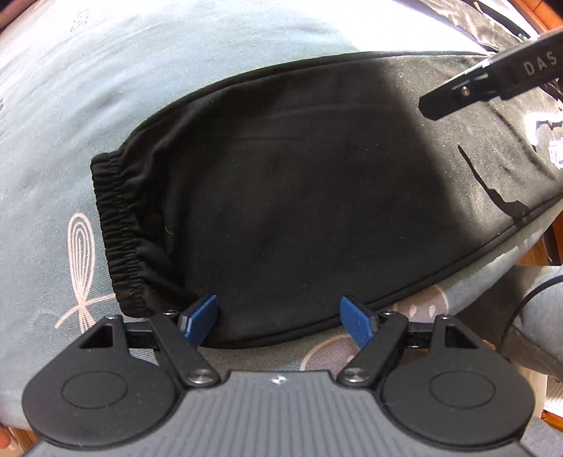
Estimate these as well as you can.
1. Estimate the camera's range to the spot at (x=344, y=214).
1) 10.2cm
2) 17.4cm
2
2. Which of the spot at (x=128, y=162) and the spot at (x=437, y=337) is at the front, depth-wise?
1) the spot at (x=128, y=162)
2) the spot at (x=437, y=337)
2
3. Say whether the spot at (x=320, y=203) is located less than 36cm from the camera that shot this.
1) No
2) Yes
2
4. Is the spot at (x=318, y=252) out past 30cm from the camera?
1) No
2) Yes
1
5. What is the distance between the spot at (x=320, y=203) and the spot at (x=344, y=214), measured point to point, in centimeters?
1.8cm
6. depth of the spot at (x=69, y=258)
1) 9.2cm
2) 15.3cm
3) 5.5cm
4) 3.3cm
2
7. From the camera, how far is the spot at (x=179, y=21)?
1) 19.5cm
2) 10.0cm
1
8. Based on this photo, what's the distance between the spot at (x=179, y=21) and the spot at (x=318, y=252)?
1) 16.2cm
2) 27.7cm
2
